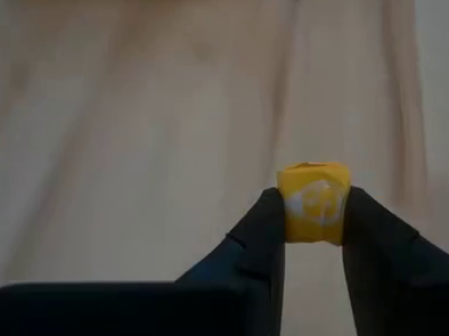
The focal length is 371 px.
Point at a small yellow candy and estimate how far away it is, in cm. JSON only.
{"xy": [314, 204], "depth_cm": 9.7}
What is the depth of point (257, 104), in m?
0.249
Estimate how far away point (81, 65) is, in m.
0.272
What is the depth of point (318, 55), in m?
0.270
